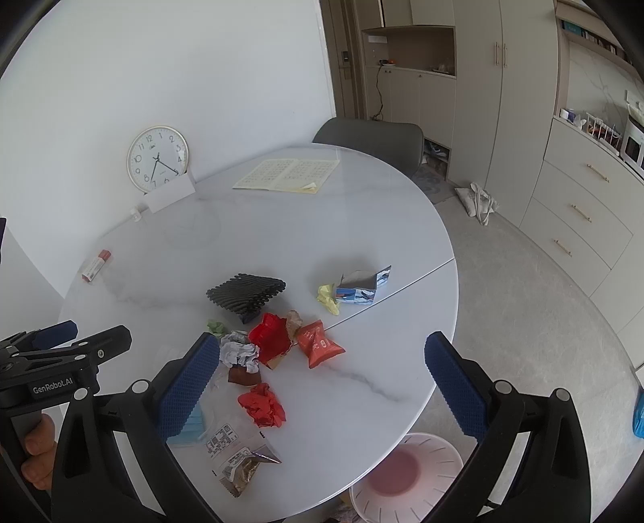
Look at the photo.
the spot at pixel (428, 221) camera range (centimeters):
52.6
nearer item, the spot at pixel (211, 188) vs the spot at pixel (445, 266):
spot at pixel (445, 266)
point-to-point distance the spot at pixel (211, 188)–the spot at pixel (445, 266) (centimeters):
77.5
nearest to cam (the spot at pixel (468, 94)|the spot at pixel (217, 286)):
spot at pixel (217, 286)
